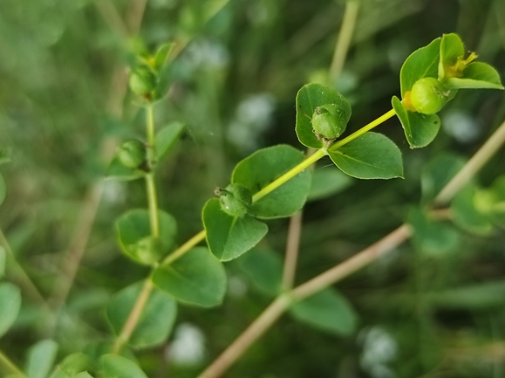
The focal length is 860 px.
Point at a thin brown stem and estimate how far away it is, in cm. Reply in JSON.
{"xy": [78, 245], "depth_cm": 12.3}
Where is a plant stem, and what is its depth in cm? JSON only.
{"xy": [151, 175], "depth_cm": 7.6}
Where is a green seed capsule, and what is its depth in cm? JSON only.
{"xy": [428, 95], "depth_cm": 6.4}
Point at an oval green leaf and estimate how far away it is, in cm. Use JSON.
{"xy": [268, 174], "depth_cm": 7.3}
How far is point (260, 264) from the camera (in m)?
0.10
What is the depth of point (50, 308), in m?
0.11
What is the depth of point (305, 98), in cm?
6.6
